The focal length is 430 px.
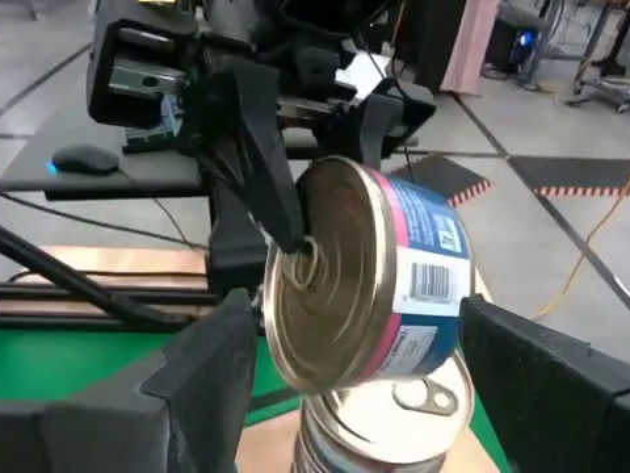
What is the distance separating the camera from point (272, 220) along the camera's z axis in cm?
17.4

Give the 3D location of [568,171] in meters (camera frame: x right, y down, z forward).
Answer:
(1.669, -0.427, 2.737)

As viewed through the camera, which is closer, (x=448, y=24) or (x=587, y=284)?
(x=587, y=284)

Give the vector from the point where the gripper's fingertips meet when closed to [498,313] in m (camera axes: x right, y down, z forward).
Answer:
(0.027, -0.003, -0.019)

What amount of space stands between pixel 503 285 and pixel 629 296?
0.590 meters

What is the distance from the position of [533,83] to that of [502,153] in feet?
5.088

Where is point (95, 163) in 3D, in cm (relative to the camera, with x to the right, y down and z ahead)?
(-40.2, -13.3, 77.8)

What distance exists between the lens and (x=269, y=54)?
0.654 feet

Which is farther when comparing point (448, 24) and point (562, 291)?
point (448, 24)

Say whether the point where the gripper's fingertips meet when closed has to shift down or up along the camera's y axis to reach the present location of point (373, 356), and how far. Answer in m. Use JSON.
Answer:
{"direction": "down", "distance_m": 0.020}

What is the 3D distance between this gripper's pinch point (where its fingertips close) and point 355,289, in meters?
0.033

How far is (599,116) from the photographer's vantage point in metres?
3.526

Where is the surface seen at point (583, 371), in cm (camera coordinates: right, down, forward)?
(4.1, 2.1, 6.3)

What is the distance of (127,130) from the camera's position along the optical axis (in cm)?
87.1

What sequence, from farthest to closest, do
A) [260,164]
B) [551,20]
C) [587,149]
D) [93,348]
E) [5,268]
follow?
1. [551,20]
2. [587,149]
3. [5,268]
4. [93,348]
5. [260,164]

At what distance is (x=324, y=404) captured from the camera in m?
0.180

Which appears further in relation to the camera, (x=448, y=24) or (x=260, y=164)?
(x=448, y=24)

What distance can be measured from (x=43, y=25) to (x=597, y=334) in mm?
5595

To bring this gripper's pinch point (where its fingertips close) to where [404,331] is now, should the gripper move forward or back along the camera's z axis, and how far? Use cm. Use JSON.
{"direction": "forward", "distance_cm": 2.7}

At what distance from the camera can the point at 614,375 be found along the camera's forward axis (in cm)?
6.2

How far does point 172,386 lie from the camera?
62 millimetres

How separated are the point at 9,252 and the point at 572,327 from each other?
191.1 centimetres

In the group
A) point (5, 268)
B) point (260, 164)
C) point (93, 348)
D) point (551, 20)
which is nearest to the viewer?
point (260, 164)

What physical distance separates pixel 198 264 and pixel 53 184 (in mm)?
316

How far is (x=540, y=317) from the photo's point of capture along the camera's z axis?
1745 mm

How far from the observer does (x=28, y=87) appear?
3256 millimetres

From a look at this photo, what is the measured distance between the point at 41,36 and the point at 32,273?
15.522 feet
